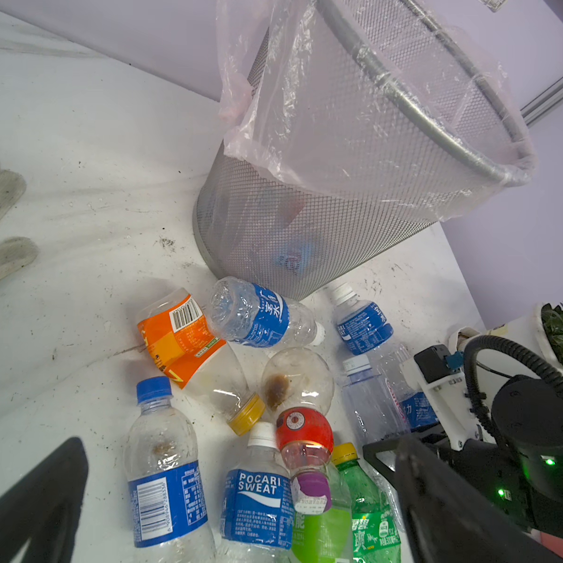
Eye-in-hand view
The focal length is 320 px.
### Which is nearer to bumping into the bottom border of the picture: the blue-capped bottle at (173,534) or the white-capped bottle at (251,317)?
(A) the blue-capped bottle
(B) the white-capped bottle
A

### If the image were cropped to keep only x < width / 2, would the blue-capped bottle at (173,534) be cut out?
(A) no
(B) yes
A

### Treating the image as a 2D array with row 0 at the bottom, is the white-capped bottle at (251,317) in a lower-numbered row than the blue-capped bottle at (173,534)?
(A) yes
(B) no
B

